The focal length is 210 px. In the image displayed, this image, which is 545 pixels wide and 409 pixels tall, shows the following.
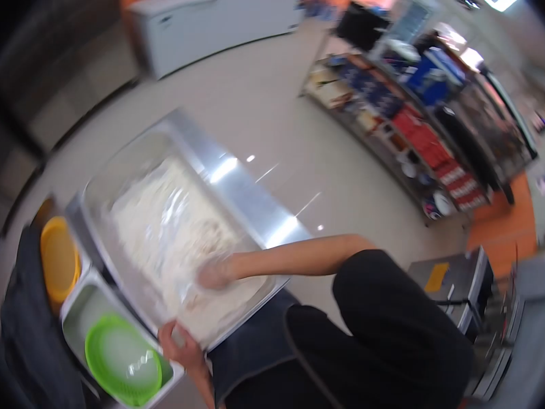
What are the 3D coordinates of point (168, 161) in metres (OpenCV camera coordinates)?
(-0.323, -0.133, 0.585)

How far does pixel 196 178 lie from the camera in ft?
1.926

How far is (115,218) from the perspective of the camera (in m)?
0.500

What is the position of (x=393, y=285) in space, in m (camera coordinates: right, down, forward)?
(0.149, 0.099, 0.215)

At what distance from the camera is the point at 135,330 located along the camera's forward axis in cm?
32.0

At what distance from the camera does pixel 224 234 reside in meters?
0.555

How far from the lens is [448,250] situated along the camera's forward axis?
5.174 feet

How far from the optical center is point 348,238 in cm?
33.7

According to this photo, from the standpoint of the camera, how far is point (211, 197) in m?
0.583

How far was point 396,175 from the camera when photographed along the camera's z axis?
5.778 feet

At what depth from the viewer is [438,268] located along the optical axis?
105.0 centimetres

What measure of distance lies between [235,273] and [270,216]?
30.0 cm

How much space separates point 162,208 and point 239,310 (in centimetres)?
36.1

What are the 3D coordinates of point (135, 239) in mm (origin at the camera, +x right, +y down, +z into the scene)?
(-396, 95, 507)

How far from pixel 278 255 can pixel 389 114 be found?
1600mm
